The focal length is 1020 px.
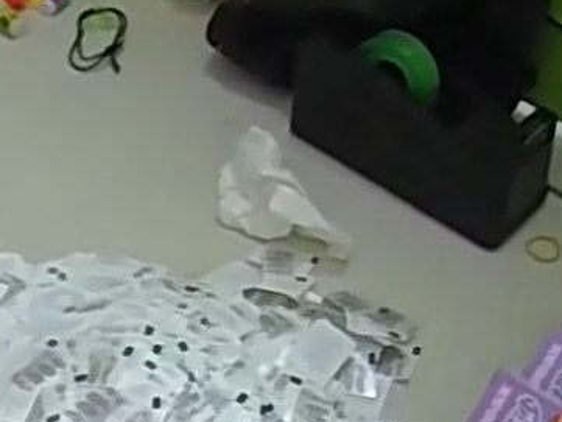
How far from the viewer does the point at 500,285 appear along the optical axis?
552mm

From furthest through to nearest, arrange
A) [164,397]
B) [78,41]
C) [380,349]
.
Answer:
[78,41] > [380,349] > [164,397]

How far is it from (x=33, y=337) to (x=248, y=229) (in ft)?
0.469

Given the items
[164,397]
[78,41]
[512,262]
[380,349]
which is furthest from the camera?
[78,41]

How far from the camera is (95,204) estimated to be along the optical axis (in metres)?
0.584

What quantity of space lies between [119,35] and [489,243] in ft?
0.944

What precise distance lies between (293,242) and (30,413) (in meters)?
0.185

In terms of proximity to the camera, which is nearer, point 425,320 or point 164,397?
point 164,397

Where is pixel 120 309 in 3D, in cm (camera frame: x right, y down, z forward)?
(-7.6, 4.6, 48.0)

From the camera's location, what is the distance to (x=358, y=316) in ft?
1.680

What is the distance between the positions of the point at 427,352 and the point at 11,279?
0.699 feet

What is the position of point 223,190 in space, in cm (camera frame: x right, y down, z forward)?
(-3.3, -1.1, 58.0)

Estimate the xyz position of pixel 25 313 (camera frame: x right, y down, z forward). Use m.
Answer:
(-0.123, 0.050, 0.489)

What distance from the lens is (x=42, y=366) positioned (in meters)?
0.450

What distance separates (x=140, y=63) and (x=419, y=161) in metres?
0.204

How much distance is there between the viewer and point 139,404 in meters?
0.429

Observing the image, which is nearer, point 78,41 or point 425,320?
point 425,320

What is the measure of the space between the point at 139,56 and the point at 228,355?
0.919 ft

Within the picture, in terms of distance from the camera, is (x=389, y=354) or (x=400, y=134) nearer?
(x=389, y=354)

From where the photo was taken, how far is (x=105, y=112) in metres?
0.641

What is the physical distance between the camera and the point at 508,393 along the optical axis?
1.423 ft

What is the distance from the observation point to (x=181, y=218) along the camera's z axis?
577 mm

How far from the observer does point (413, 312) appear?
534mm
